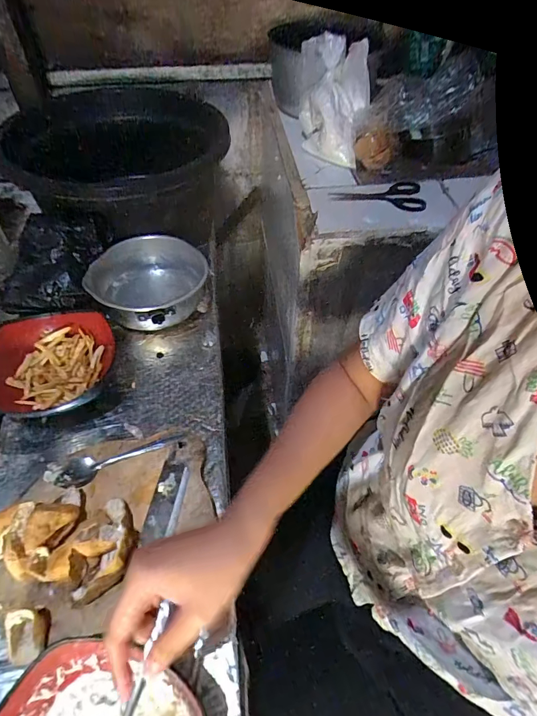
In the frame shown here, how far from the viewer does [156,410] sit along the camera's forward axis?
0.582 meters

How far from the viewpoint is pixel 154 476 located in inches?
19.74

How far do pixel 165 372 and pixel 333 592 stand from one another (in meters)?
0.392

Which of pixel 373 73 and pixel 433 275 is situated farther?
pixel 373 73

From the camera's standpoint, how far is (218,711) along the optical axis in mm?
377

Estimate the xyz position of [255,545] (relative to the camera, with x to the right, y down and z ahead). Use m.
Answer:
(-0.010, 0.143, 0.300)

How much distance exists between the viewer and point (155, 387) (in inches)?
23.90

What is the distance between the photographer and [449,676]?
1.270 feet

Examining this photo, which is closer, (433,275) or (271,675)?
(433,275)

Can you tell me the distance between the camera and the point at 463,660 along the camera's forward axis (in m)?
0.372

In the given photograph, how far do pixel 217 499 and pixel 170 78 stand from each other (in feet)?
3.430

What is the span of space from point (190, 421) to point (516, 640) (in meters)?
0.436

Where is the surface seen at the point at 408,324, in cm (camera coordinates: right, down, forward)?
(11.7, -2.8, 32.8)

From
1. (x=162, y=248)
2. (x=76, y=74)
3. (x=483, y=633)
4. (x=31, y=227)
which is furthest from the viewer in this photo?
(x=76, y=74)

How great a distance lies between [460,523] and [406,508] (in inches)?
1.71

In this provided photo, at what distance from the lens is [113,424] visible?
1.849 ft

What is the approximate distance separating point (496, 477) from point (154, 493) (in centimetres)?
38.2

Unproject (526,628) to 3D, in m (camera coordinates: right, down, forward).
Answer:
(0.152, 0.159, 0.232)

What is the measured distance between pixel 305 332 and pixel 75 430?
42.9 cm

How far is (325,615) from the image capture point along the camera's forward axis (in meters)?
0.497

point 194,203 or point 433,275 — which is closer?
point 433,275

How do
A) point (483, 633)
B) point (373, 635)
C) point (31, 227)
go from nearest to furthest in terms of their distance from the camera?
1. point (483, 633)
2. point (373, 635)
3. point (31, 227)

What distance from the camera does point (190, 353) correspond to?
0.656m
